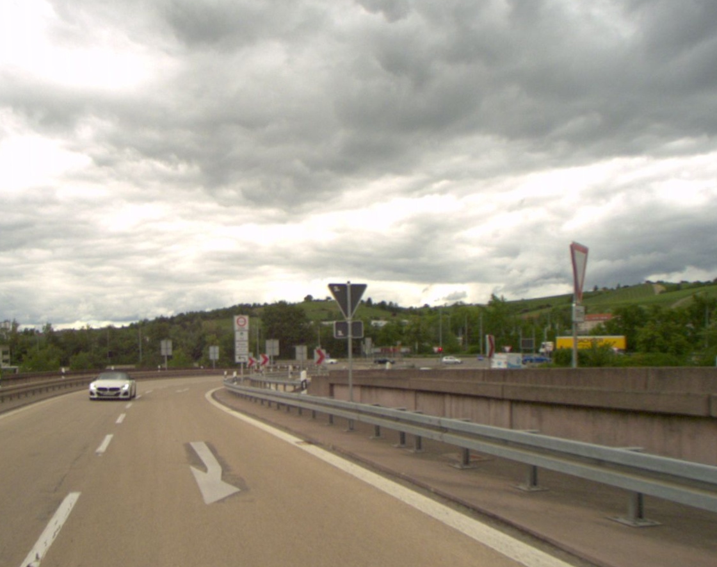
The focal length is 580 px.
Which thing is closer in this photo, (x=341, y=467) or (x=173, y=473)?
(x=173, y=473)

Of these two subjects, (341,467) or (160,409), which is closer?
(341,467)

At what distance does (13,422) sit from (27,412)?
3.29 m

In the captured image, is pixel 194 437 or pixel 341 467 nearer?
pixel 341 467

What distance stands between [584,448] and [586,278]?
504 cm

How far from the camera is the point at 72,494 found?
654cm

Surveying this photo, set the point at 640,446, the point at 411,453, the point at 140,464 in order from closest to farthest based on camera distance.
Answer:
the point at 640,446 < the point at 140,464 < the point at 411,453

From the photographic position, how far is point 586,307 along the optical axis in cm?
1159

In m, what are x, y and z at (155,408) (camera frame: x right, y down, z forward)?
(-7.69, 4.64, 20.68)

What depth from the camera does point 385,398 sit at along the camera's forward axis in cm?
1265

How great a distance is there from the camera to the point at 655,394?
1018cm

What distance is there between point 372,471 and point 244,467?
6.54ft

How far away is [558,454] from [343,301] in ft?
20.5

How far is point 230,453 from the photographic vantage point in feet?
33.2

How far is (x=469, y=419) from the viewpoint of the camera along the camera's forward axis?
9575 millimetres

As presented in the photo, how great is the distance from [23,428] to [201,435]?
531 cm

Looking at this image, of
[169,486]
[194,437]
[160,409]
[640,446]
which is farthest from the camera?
[160,409]

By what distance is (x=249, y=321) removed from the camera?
3225cm

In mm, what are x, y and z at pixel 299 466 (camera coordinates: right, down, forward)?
(-949, 2819, 8822)

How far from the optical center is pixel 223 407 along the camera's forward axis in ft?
70.6

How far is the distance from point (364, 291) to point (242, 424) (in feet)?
18.3

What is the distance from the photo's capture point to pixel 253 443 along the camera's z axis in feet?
36.9

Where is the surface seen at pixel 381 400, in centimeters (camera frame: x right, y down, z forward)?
(39, 253, 1284)
